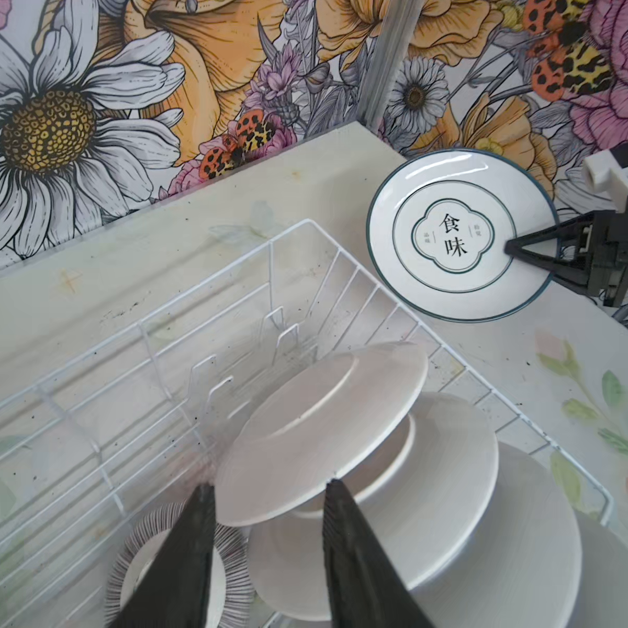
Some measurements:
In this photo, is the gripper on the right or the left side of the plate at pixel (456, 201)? left
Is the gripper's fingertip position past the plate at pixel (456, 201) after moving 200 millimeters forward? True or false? false
